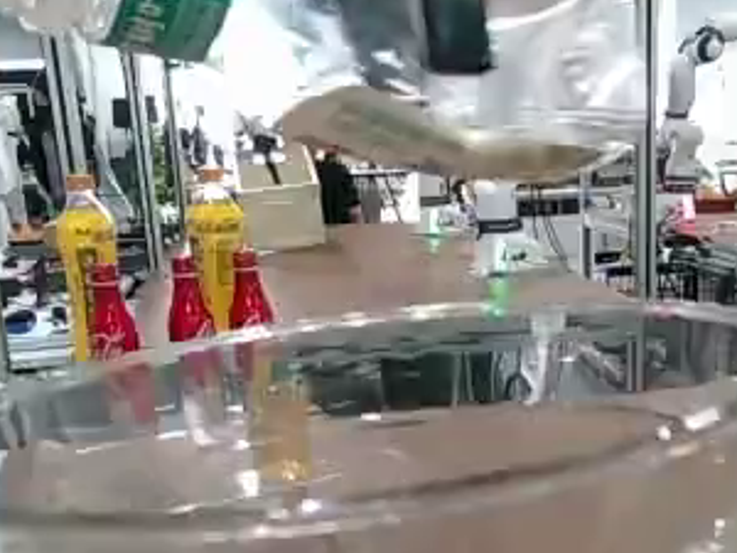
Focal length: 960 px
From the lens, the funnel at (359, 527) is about 8.6 centimetres away.
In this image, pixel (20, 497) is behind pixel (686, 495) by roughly 5.8 centimetres.
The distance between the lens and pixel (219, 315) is 113.1 centimetres.
